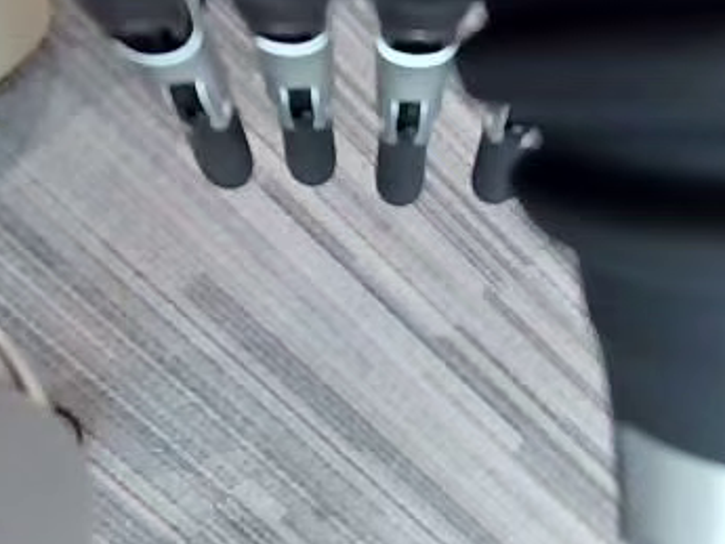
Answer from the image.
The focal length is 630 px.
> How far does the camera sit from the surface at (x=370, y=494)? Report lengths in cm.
60.1 centimetres.
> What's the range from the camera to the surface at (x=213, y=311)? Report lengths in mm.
609 millimetres.
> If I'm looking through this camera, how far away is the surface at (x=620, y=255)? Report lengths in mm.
122 millimetres.
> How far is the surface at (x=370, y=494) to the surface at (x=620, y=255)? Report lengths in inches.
20.8 inches.
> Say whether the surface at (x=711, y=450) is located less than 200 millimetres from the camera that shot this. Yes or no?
Yes.
